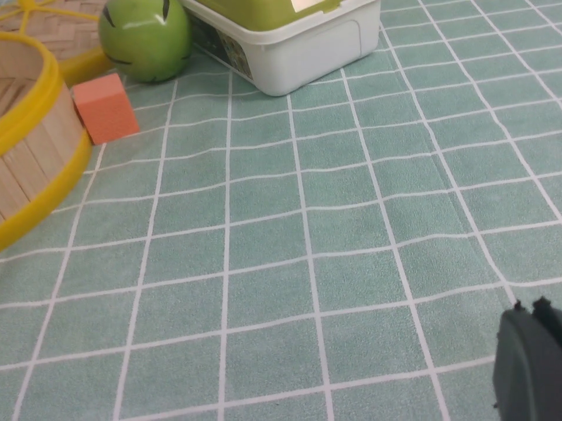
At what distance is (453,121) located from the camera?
36.9cm

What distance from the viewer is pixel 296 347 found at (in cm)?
25.5

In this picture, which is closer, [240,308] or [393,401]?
[393,401]

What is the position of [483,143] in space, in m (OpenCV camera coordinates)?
(0.134, -0.045, 0.346)

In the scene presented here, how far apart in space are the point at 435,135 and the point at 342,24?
4.81 inches

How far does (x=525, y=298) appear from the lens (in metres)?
0.253

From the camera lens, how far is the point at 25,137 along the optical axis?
339 millimetres

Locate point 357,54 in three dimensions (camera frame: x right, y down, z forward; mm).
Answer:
(64, -131, 445)

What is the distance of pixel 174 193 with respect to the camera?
35.9cm

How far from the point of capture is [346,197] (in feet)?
1.079

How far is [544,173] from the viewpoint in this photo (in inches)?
12.40

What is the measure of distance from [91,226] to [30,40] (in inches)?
6.49

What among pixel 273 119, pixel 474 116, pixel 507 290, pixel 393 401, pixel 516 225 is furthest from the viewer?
pixel 273 119

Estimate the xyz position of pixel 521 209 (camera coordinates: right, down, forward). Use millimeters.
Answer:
(138, -1, 296)

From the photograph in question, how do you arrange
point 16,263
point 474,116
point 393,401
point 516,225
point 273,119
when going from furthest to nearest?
point 273,119 → point 474,116 → point 16,263 → point 516,225 → point 393,401

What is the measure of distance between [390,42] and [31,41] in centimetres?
28.7

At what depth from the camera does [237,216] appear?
0.332m

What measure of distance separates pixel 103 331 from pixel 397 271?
0.514 feet

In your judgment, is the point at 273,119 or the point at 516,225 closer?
the point at 516,225

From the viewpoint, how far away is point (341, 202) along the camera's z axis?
32.7 centimetres

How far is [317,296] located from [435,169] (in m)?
0.123

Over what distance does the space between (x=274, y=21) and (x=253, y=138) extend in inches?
3.32

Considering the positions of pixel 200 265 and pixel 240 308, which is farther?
pixel 200 265
